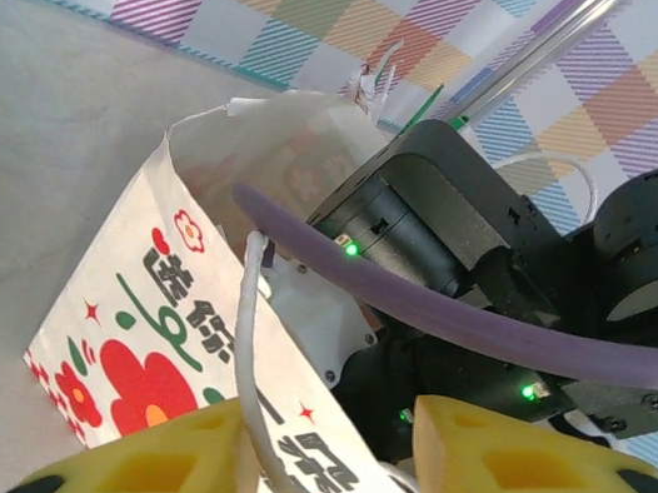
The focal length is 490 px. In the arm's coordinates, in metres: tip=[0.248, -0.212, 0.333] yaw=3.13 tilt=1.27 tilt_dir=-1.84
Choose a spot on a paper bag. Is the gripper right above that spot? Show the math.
Paper bag: at (133, 348)
Where the gripper would land: below the image
Gap right in the image ~ -0.003 m
Gap up in the image ~ 0.077 m
Image right, in the arm's axes = (cos(yaw), sin(yaw)) = (cos(3.13), sin(3.13)) = (-1.000, 0.012)
Image up, in the arm's axes = (-sin(yaw), cos(yaw)) = (-0.012, -1.000)
Move = gap right * image right + gap up * image up = -0.003 * (-1.000, 0.012) + 0.077 * (-0.012, -1.000) = (0.002, -0.077) m
Goal = tip + move = (0.248, -0.212) + (0.002, -0.077) = (0.250, -0.289) m
Length of the move = sqrt(0.002**2 + (-0.077)**2) = 0.077 m
Lined up (within 0.02 m)? 0.077 >= 0.02, so no
